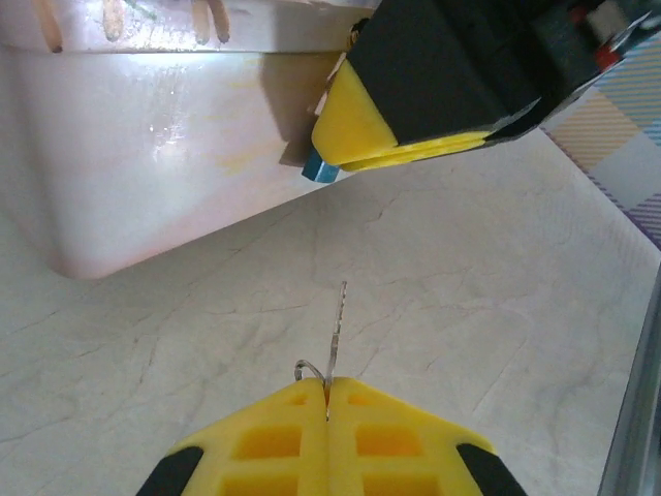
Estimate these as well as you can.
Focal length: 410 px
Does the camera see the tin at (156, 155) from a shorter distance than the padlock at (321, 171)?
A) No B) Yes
B

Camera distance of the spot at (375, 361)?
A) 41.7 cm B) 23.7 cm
B

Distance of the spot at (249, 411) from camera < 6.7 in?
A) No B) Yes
B

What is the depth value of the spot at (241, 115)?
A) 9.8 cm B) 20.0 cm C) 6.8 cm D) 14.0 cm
D

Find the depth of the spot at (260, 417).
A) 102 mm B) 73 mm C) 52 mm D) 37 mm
B

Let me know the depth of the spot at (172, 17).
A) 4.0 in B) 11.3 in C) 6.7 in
A

